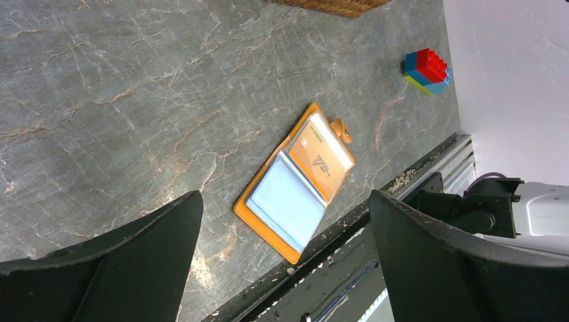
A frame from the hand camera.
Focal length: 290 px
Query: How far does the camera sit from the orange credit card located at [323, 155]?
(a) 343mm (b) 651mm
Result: a
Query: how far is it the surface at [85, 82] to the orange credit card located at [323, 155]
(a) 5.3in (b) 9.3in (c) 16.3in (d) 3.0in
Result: b
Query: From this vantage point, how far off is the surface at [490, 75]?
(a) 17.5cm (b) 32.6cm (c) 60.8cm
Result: c
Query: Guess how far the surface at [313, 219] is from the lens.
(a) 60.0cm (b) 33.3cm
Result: b
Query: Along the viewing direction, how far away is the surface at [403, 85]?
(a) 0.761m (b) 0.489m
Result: b
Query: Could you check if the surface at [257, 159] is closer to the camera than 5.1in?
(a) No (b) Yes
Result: a
